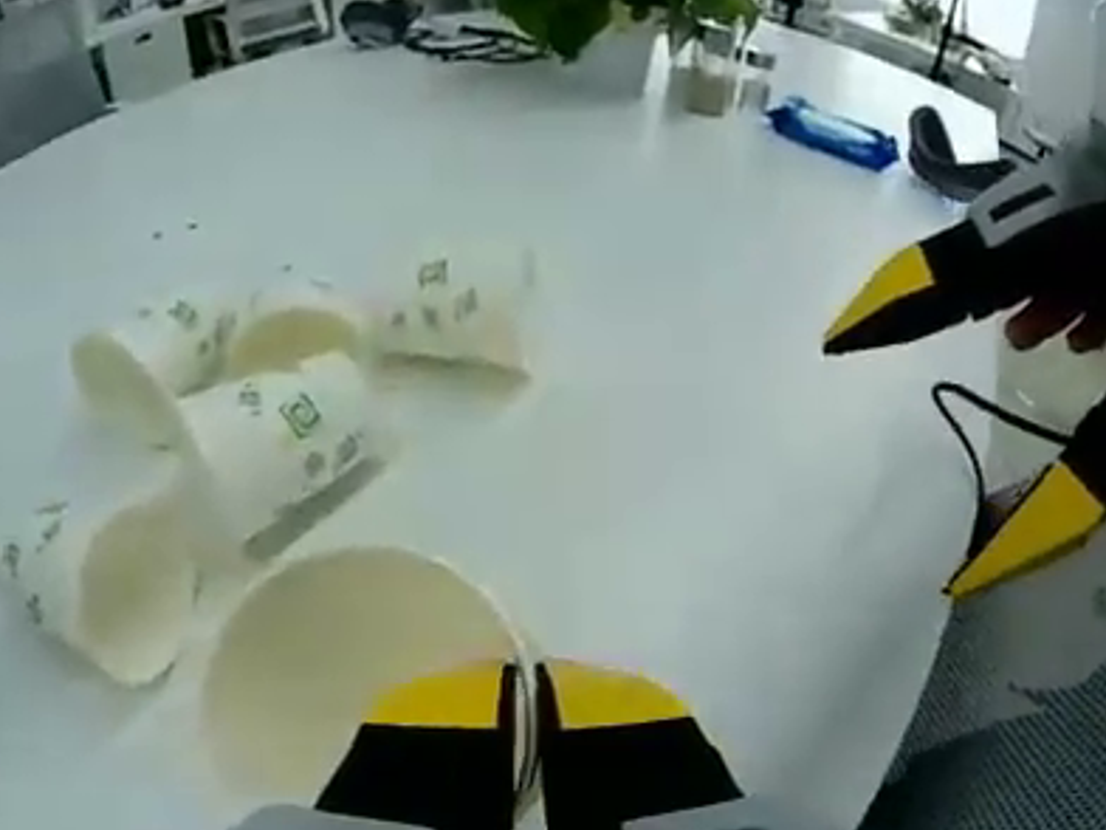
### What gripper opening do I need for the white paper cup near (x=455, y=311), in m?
About 0.074 meters.

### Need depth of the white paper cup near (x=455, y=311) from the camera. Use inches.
About 11.7 inches.

